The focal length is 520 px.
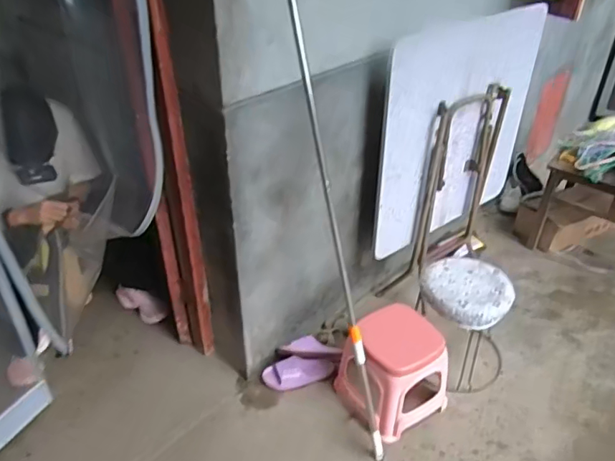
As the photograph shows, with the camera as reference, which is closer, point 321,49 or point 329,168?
point 321,49

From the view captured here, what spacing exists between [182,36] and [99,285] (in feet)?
3.324

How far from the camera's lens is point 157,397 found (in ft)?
5.358

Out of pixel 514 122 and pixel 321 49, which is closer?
pixel 321 49

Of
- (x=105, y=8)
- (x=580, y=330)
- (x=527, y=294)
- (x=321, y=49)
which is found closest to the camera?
(x=105, y=8)

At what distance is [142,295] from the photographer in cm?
191.1

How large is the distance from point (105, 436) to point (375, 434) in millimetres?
800

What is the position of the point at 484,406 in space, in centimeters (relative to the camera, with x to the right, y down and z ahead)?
(58.4, 58.0, 171.1)

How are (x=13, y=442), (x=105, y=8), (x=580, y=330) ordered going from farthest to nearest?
(x=580, y=330), (x=13, y=442), (x=105, y=8)

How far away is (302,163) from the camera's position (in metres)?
1.446

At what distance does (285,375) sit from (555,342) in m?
1.013

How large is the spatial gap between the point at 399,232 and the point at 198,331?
2.588ft

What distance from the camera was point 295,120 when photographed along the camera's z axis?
1.343m

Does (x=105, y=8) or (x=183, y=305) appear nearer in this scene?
(x=105, y=8)

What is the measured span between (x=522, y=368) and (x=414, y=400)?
1.541ft

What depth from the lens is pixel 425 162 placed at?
1.770m

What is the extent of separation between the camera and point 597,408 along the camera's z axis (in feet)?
5.471

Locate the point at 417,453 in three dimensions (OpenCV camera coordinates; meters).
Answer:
(0.330, 0.669, 1.558)

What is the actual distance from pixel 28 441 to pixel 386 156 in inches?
54.10

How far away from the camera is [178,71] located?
1.354 m

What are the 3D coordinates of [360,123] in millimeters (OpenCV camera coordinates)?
(165, -331, 1607)

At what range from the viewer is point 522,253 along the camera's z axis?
241.9 centimetres

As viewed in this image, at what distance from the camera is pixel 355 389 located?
1.637 m
